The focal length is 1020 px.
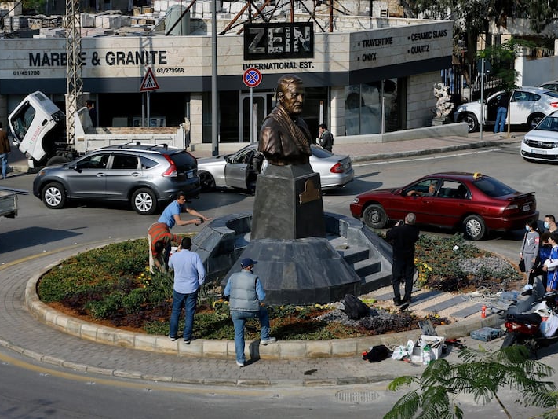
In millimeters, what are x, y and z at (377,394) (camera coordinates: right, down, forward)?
(1184, 2225, 12314)

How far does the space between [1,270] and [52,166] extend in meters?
6.22

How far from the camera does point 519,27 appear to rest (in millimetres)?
46950

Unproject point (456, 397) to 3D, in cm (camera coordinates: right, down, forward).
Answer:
(196, 208, 1131)

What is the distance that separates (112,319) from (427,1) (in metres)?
31.0

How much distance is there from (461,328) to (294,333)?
7.79ft

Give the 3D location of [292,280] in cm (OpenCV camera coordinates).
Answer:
(20, 107, 1549)

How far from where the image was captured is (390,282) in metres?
16.9

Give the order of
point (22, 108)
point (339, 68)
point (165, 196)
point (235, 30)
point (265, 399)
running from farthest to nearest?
point (235, 30), point (339, 68), point (22, 108), point (165, 196), point (265, 399)

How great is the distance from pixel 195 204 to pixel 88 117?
24.8 feet

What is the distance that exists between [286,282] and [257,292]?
248cm

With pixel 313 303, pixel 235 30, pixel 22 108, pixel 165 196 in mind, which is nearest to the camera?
pixel 313 303

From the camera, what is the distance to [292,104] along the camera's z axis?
16063 millimetres

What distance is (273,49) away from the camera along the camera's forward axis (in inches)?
1308

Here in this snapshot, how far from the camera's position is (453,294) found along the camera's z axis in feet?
53.9

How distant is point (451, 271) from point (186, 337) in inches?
220

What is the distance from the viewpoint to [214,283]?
1670cm

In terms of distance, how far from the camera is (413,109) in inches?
1459

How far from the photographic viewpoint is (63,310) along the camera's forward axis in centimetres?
1547

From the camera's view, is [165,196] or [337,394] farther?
[165,196]

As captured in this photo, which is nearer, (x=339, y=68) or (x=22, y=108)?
(x=22, y=108)

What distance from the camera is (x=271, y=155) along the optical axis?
15.9 metres

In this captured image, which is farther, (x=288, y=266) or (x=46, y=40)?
(x=46, y=40)
